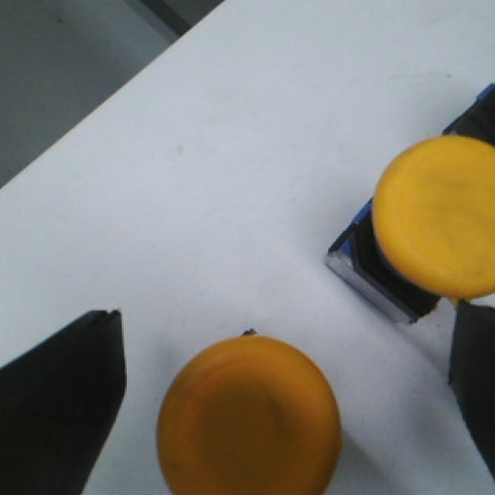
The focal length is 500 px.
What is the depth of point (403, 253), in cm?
11.2
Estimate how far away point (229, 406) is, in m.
0.10
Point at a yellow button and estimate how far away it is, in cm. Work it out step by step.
Location: (457, 217)
Edge pixels: (421, 287), (491, 147)
Apparent span = √((491 - 421)² + (287 - 147)²) = 157 px
Actual span ≈ 3.7 cm
Distance from the camera = focal length × actual span / apparent span = 500 × 3.7 / 157 = 11.8 cm
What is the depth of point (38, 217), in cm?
18.5
